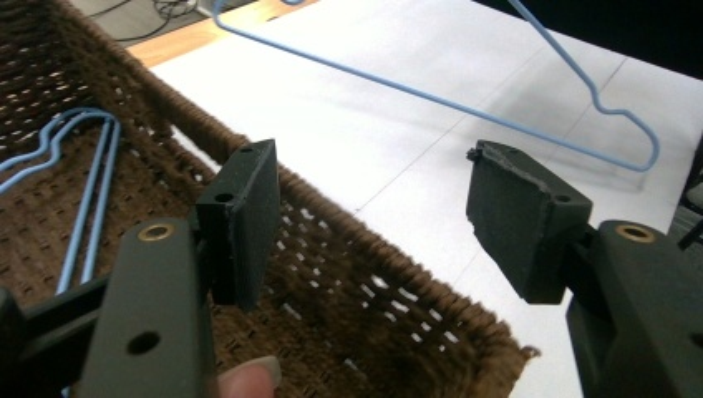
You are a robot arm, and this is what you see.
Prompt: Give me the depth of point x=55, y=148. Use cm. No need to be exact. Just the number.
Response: 27

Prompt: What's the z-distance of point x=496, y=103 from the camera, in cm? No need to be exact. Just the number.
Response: 40

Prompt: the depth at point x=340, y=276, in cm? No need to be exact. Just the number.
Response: 16

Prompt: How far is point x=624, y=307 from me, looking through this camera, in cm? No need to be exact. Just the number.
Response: 6

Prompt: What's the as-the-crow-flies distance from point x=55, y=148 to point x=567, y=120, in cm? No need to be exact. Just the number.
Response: 48

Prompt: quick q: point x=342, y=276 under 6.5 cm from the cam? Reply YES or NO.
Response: NO

